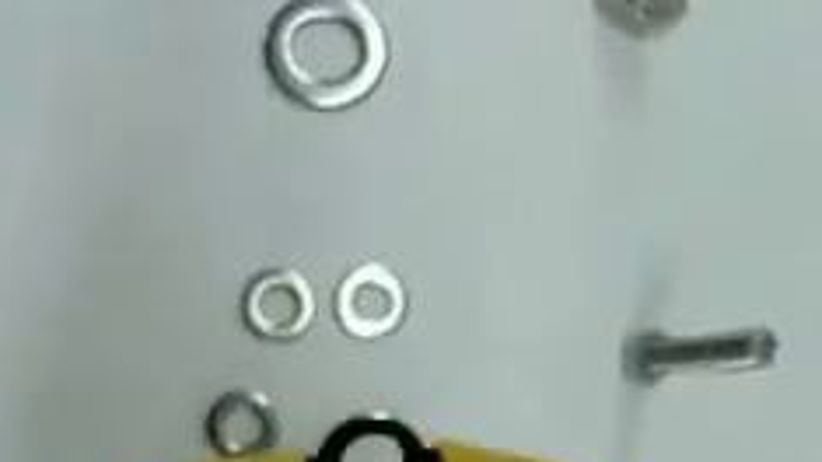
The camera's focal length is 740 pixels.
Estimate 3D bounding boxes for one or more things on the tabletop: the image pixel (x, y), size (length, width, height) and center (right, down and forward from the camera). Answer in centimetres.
1. silver metal bolt: [648, 355]; [1.3, 0.8, 5.9]; [7.3, 3.3, 18.3] cm

